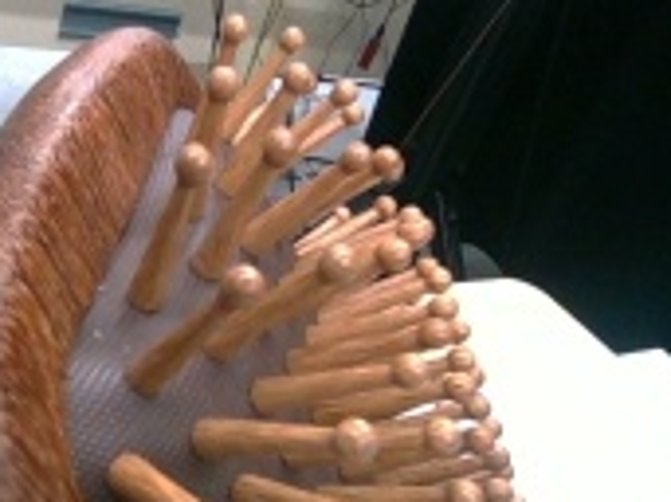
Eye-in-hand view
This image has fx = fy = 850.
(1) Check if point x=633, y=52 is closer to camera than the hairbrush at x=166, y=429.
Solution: no
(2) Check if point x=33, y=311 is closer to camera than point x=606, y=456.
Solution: yes
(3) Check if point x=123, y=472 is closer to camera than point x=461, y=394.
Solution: yes
